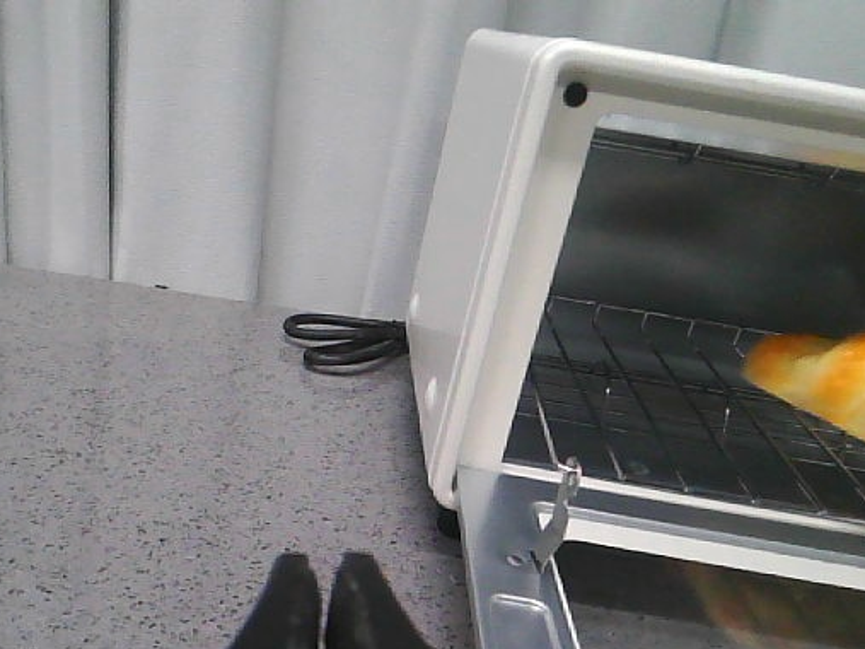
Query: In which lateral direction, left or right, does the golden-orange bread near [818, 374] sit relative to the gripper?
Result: Right, judging by the image.
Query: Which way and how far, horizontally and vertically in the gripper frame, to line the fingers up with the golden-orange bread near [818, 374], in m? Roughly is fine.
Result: It's 0.20 metres to the right and 0.05 metres down in the gripper's frame.
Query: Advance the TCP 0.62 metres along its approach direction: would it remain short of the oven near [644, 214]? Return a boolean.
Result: false
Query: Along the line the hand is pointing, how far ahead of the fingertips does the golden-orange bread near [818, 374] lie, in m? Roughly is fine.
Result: 0.22 metres more.
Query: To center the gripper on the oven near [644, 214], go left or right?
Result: right
